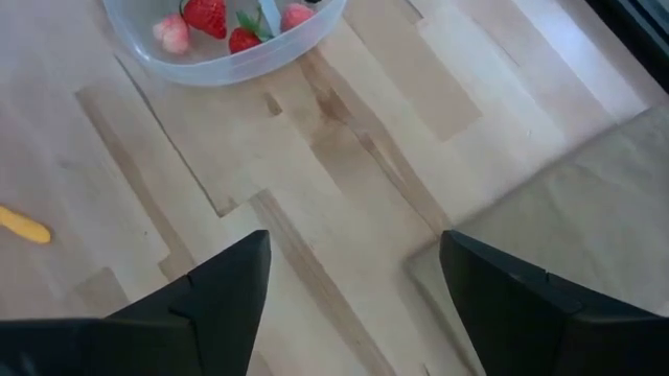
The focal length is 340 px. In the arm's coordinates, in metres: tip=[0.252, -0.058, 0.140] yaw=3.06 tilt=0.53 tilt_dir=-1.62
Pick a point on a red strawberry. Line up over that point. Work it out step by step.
Red strawberry: at (199, 17)
Where the gripper would land: (350, 247)
Error right in the picture: about -0.115 m
Error up in the picture: about 0.172 m
Picture right, in the arm's axes = (cos(yaw), sin(yaw)) = (cos(3.06), sin(3.06)) = (-0.997, 0.082)
Picture up, in the arm's axes = (-sin(yaw), cos(yaw)) = (-0.082, -0.997)
Move = error right * picture right + error up * picture up = -0.115 * (-0.997, 0.082) + 0.172 * (-0.082, -0.997) = (0.101, -0.181) m
Goal = tip + move = (0.252, -0.058) + (0.101, -0.181) = (0.353, -0.239) m
Distance to move = sqrt(0.101^2 + (-0.181)^2) = 0.207 m
Lined up before the move (within 0.02 m)? 0.207 >= 0.02, so no
